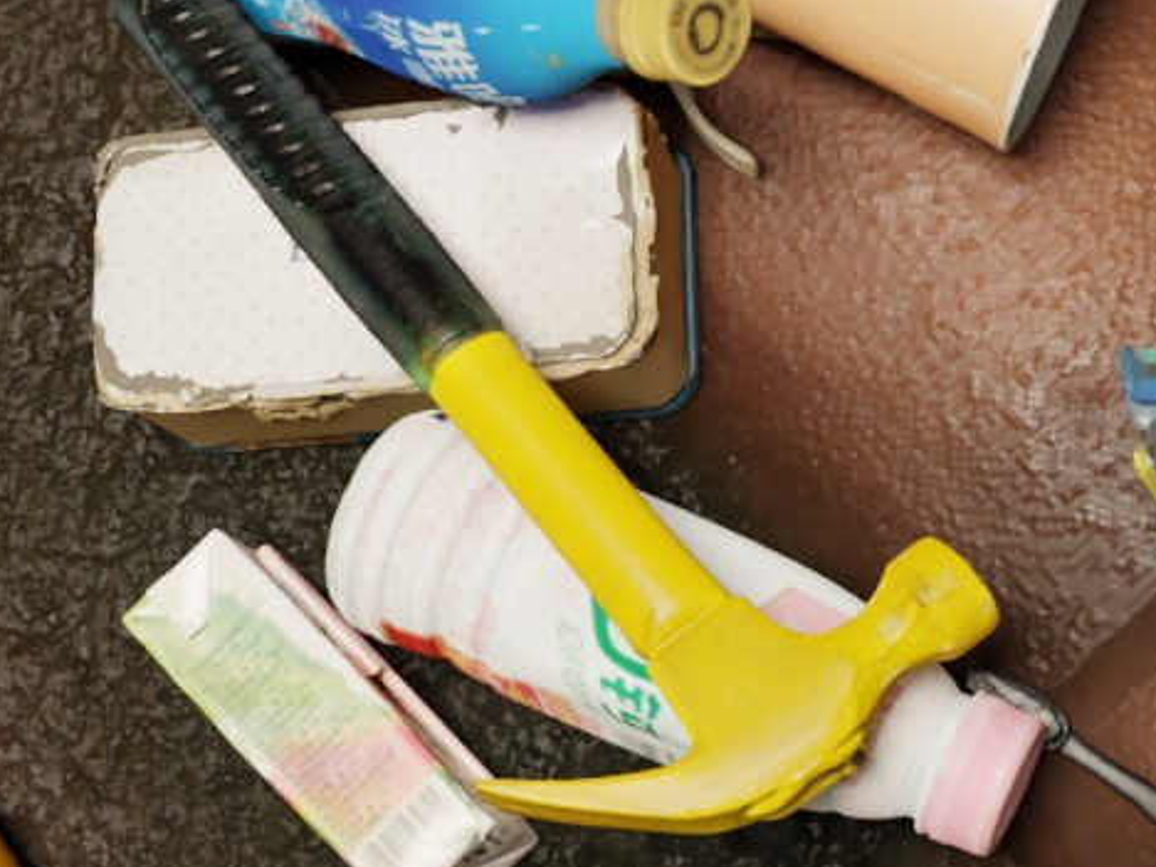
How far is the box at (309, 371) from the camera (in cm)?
65.7
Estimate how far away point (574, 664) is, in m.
0.583
